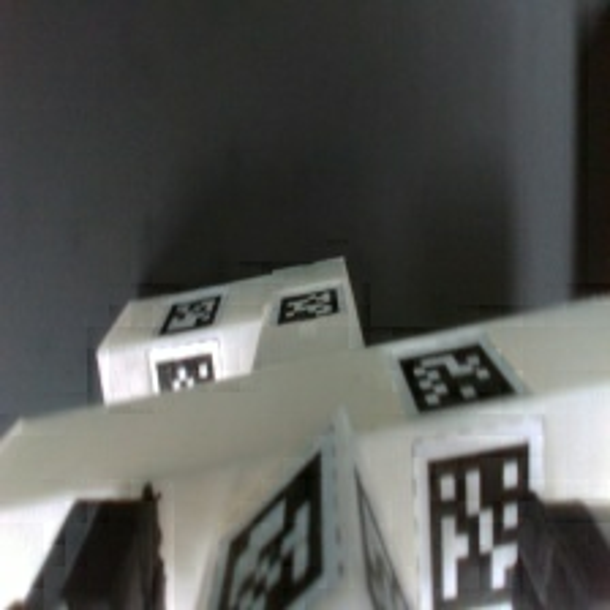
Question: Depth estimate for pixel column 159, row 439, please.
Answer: about 0.101 m

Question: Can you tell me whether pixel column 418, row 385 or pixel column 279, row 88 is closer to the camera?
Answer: pixel column 418, row 385

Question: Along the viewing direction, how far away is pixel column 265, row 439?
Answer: about 0.094 m

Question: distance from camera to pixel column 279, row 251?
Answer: about 0.194 m

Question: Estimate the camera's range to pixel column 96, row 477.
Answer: about 0.095 m

